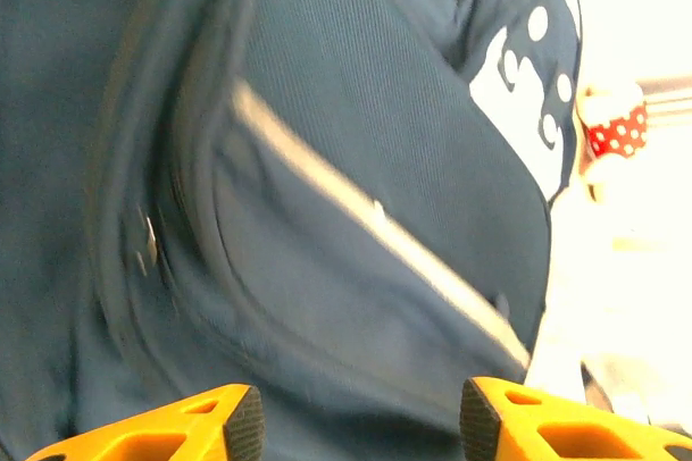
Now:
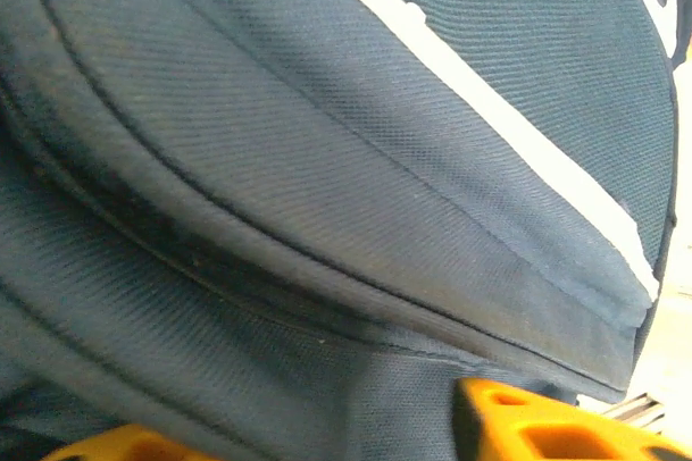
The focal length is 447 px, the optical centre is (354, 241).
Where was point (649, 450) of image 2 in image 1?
on the gripper
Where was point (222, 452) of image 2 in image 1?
on the gripper
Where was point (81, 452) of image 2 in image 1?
on the gripper
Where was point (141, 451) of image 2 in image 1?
on the gripper
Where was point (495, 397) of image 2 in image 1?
on the gripper
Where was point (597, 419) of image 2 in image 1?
on the gripper
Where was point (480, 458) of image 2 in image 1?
on the gripper
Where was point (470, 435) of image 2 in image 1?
on the gripper
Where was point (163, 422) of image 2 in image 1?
on the gripper
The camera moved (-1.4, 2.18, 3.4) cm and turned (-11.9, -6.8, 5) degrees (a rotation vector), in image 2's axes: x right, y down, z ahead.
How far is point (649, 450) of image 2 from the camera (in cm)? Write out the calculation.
Match in image 1: it moves with the camera, so can't triangulate
Estimated depth ≈ 6.1 cm
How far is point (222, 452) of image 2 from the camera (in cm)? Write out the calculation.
Match in image 1: it moves with the camera, so can't triangulate
Estimated depth ≈ 6.8 cm
